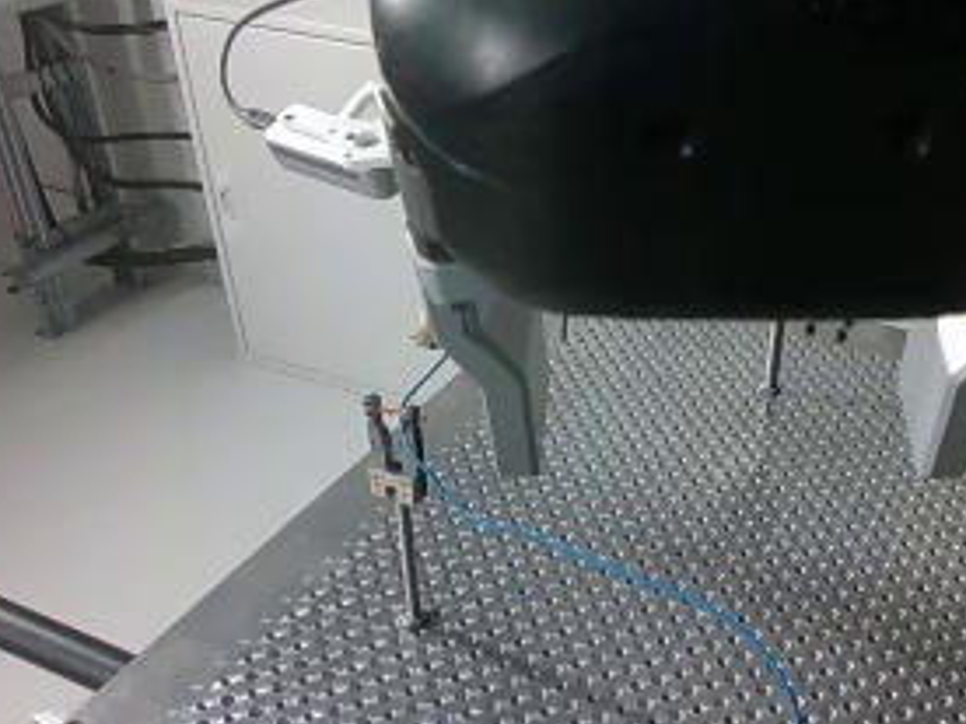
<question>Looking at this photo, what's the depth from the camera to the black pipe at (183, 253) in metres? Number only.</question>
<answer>2.362</answer>
